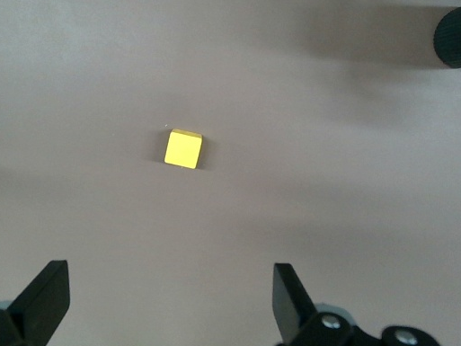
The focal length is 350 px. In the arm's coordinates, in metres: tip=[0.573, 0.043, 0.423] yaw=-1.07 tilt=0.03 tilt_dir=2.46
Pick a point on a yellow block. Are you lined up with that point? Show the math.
Yellow block: pixel (183, 147)
Spot straight below the gripper: (194, 153)
Offset right in the image ≈ -0.016 m
Offset up in the image ≈ 0.008 m
Image right, in the arm's axes = (cos(yaw), sin(yaw)) = (cos(-1.07), sin(-1.07)) = (0.480, -0.877)
Image up, in the arm's axes = (-sin(yaw), cos(yaw)) = (0.877, 0.480)
Move = offset right * image right + offset up * image up = -0.016 * (0.480, -0.877) + 0.008 * (0.877, 0.480) = (-0.001, 0.018) m
Goal = tip + move = (0.573, 0.043) + (-0.001, 0.018) = (0.572, 0.061) m
Length of the move = sqrt((-0.001)^2 + 0.018^2) = 0.018 m
Lined up (within 0.02 m)? 0.018 < 0.02, so yes
